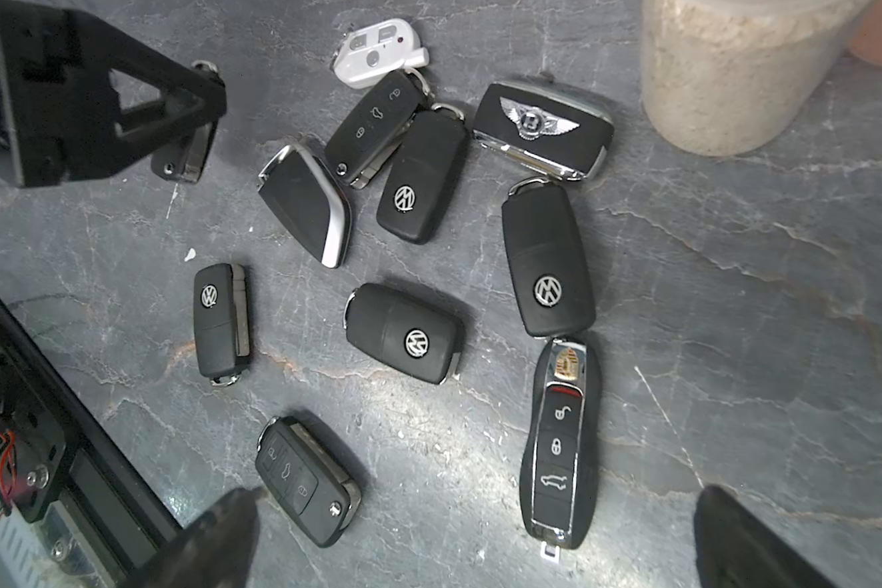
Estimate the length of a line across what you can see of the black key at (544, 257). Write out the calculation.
Physical size ≈ 3.3 cm
Endpoints: (509, 265), (582, 249)
Apparent size = √((582 − 509)² + (265 − 249)²) = 75 px
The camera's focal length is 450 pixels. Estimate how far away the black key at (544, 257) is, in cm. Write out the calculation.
Depth = focal length × physical size / apparent size = 450 × 3.3 / 75 = 19.8 cm
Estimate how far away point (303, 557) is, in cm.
24.7
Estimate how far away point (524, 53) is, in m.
0.232
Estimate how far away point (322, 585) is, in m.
0.240
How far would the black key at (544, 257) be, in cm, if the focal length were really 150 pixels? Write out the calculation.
Depth = focal length × physical size / apparent size = 150 × 3.3 / 75 = 6.6 cm
